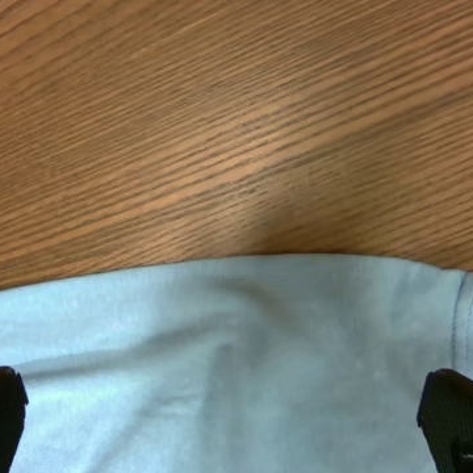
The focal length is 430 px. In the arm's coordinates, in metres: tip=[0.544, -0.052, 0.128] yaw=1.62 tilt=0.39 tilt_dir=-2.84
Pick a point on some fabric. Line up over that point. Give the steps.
Fabric: pixel (233, 363)
Going straight down, the gripper lands at: (248, 288)
Gap right in the picture ≈ -0.008 m
Gap up in the picture ≈ -0.040 m
Picture right, in the arm's axes = (cos(yaw), sin(yaw)) = (cos(1.62), sin(1.62)) = (-0.049, 0.999)
Picture up, in the arm's axes = (-sin(yaw), cos(yaw)) = (-0.999, -0.049)
Move = gap right × picture right + gap up × picture up = -0.008 × (-0.049, 0.999) + (-0.040) × (-0.999, -0.049) = (0.040, -0.006) m
Target = tip + move = (0.544, -0.052) + (0.040, -0.006) = (0.584, -0.058) m
Length of the move = √(0.040² + (-0.006)²) = 0.040 m
Lined up before the move (within 0.02 m)? 0.040 ≥ 0.02, so no
